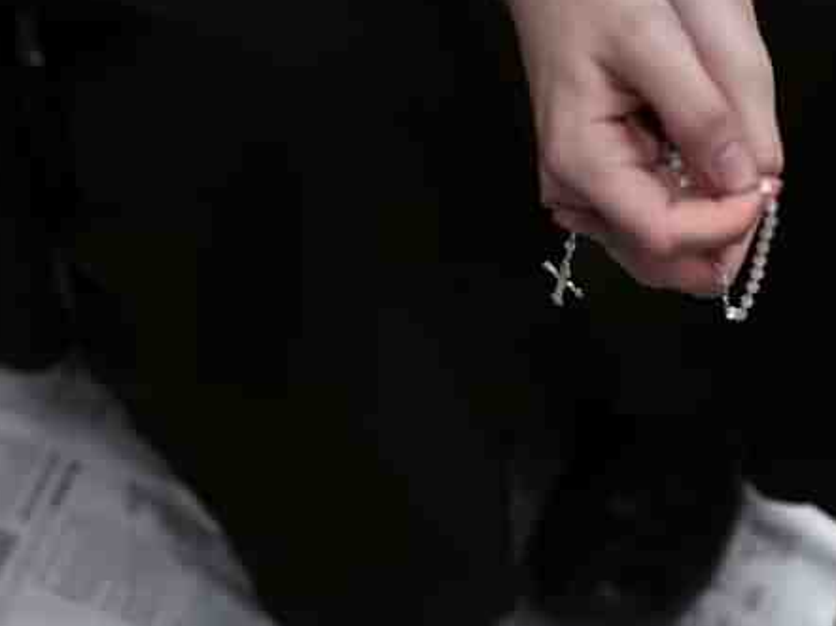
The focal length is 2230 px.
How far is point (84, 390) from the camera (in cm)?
132.8
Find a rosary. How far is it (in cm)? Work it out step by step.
Pixel: (725, 284)
Edges: (543, 263), (770, 246)
Apparent size = sqrt((770 - 543)**2 + (263 - 246)**2) = 228 px
True size ~ 9.1 cm
Distance = focal length * true size / apparent size = 2230 * 9.1 / 228 = 89.0 cm
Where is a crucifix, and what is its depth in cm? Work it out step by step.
Pixel: (564, 273)
Edges: (560, 305), (572, 231)
Apparent size = sqrt((572 - 560)**2 + (305 - 231)**2) = 75 px
True size ~ 3.1 cm
Distance = focal length * true size / apparent size = 2230 * 3.1 / 75 = 92.2 cm
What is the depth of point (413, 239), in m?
0.98
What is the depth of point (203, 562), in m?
1.27
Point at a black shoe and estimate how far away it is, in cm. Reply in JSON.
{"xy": [634, 526], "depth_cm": 122.0}
